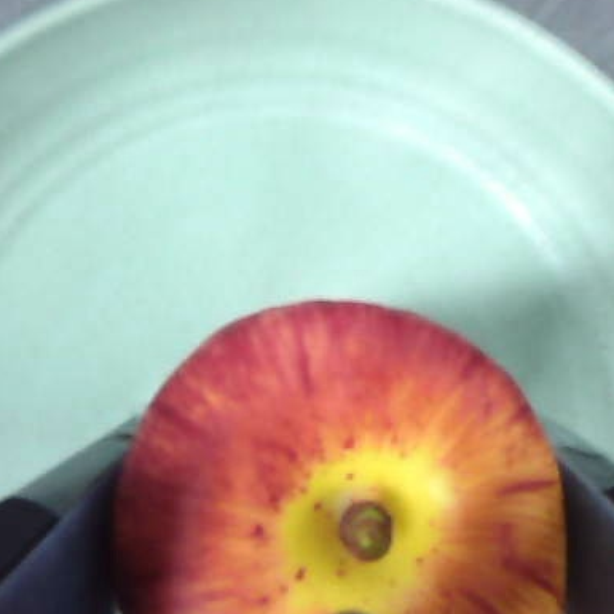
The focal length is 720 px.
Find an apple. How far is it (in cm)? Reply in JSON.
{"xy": [338, 461], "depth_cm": 9.5}
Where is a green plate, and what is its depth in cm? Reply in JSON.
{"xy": [219, 139], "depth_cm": 18.2}
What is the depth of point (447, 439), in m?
0.096
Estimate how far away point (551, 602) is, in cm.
9.5
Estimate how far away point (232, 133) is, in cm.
18.2
